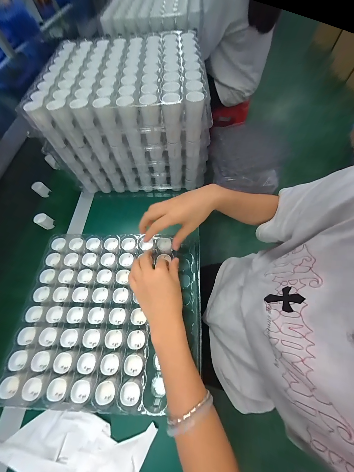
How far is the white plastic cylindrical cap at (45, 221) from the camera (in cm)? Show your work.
Edges: (34, 216), (54, 227)
True size ≈ 5.9 cm
Size in the image = √((54 - 34)² + (227 - 216)²) = 23 px
Focal length ≈ 170 px
Depth = focal length · true size / size in the image = 170 · 5.9 / 23 = 43.6 cm
